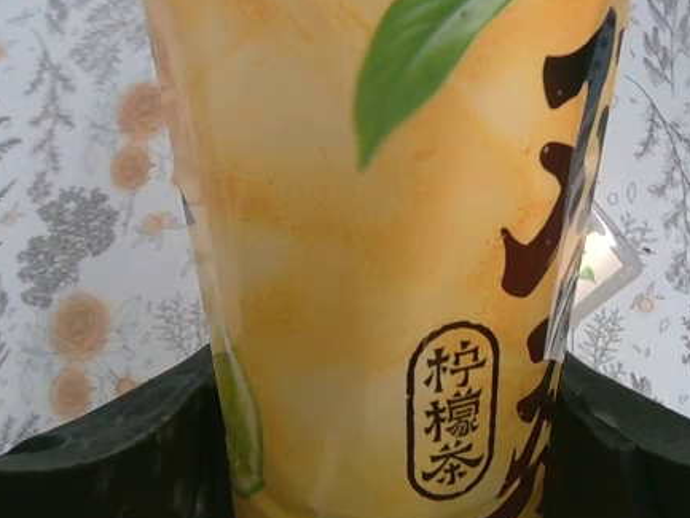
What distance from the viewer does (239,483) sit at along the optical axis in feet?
0.313

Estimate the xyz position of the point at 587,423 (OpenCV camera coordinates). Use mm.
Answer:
(33, 22, 83)

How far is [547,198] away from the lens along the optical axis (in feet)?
0.220

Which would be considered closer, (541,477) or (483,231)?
(483,231)

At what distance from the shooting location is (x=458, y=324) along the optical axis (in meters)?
0.070

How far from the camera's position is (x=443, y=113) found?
0.060 m

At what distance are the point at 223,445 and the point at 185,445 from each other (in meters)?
0.016

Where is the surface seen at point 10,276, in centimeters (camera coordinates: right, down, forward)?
(-21.9, 1.1, 42.1)

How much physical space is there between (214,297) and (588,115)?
0.165 ft

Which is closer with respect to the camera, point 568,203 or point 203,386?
point 568,203

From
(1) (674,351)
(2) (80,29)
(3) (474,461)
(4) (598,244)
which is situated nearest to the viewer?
(3) (474,461)

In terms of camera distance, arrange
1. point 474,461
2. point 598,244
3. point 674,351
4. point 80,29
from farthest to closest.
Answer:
point 80,29 > point 674,351 > point 598,244 > point 474,461

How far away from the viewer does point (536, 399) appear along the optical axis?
8.5cm

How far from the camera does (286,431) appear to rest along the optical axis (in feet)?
0.267

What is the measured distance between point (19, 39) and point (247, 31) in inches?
18.49

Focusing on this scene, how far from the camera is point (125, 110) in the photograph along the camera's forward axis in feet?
1.394

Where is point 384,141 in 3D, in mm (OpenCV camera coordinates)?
(4, -12, 61)

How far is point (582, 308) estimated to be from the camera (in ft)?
0.962

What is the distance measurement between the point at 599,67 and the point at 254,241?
1.69 inches

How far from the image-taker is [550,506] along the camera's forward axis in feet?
0.320

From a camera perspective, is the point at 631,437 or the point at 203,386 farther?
the point at 203,386

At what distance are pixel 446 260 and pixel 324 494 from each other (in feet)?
0.125

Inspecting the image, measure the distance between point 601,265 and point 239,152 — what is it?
10.10 inches
